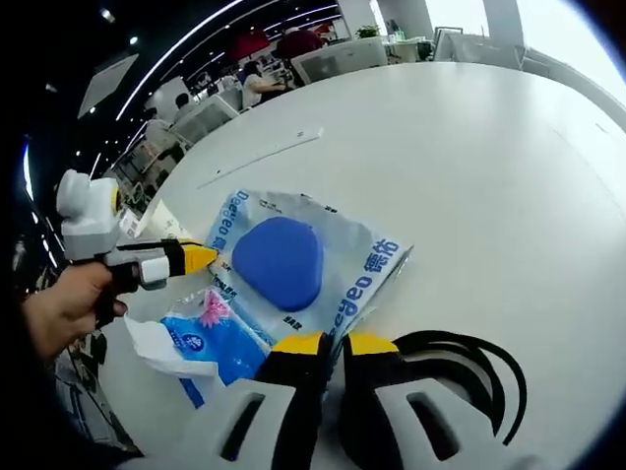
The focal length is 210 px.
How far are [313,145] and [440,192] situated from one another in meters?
0.226

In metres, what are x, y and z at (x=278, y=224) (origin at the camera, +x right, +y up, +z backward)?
(-0.033, 0.010, -0.196)

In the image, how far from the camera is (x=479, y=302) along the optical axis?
110 millimetres

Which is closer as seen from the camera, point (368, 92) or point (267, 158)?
point (267, 158)

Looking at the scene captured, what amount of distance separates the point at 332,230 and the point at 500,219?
16.1 centimetres

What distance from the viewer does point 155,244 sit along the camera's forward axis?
180 mm

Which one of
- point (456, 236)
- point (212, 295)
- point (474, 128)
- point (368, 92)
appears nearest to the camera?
point (456, 236)

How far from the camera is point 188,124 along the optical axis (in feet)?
2.885

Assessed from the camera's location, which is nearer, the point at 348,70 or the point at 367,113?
the point at 367,113

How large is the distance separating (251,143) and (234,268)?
384 mm

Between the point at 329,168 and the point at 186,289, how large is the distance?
0.256m

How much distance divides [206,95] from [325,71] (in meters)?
3.027

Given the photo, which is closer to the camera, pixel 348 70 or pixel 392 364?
pixel 392 364

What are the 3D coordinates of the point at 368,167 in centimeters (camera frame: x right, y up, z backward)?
(6.7, 8.3, -24.0)

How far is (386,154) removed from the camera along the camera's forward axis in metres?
0.245

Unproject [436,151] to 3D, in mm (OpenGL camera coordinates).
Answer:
(154, 108, -216)

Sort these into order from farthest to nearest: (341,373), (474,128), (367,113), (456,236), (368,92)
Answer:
1. (368,92)
2. (367,113)
3. (474,128)
4. (456,236)
5. (341,373)

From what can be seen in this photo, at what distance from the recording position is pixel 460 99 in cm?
28.6

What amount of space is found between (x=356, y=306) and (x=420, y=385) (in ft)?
0.261

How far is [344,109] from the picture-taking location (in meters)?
0.395

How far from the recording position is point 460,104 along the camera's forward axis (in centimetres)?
27.1

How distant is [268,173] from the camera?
32.8 centimetres

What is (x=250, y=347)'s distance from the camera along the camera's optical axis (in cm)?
13.5
